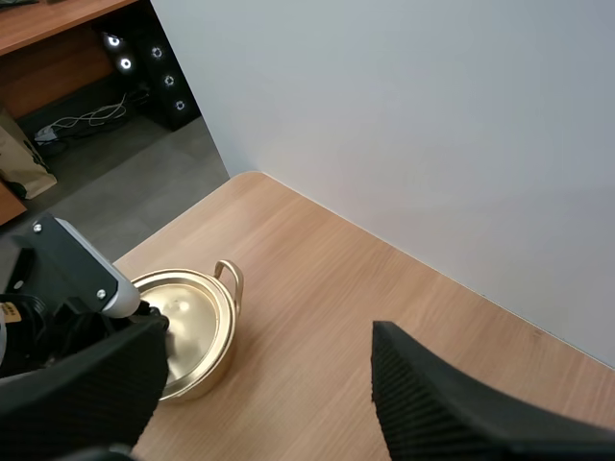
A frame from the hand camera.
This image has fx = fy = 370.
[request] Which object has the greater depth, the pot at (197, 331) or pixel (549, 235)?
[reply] pot at (197, 331)
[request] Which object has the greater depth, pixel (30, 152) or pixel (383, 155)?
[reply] pixel (30, 152)
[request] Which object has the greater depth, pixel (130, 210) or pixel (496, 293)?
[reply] pixel (130, 210)
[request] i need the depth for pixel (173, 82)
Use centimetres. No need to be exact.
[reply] 225
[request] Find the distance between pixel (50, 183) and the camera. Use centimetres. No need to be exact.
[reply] 222
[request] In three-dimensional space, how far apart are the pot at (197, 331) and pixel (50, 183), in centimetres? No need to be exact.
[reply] 233
